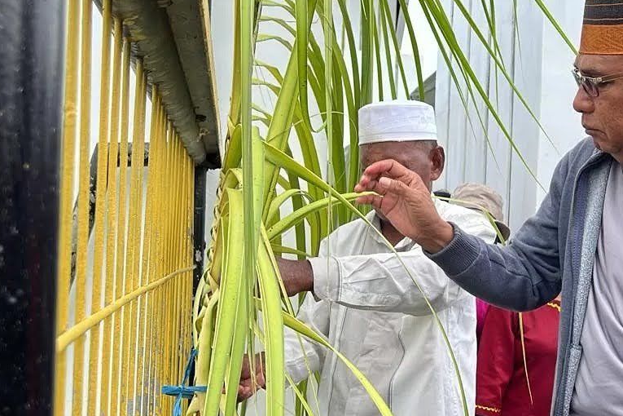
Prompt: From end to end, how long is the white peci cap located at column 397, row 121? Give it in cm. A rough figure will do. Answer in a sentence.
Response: Taking its longest dimension, the white peci cap located at column 397, row 121 measures about 17 centimetres.

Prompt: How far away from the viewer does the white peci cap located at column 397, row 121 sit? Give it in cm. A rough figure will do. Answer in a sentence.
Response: The range from the camera to the white peci cap located at column 397, row 121 is 312 centimetres.

